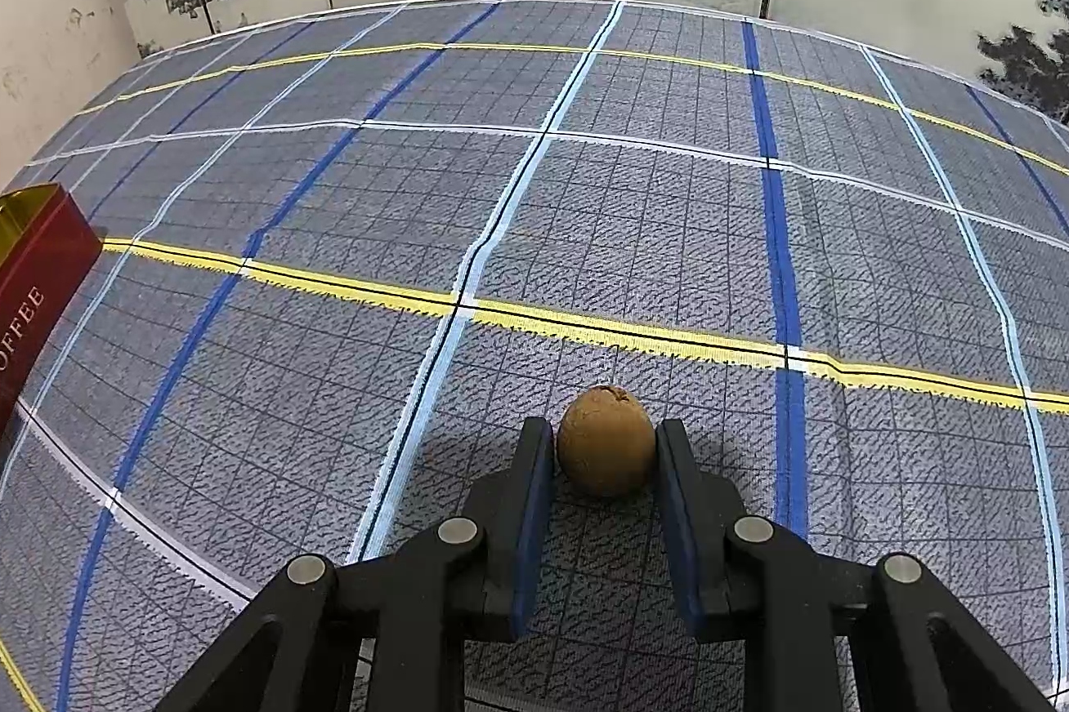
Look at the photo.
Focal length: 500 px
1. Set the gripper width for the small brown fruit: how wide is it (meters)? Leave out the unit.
0.022
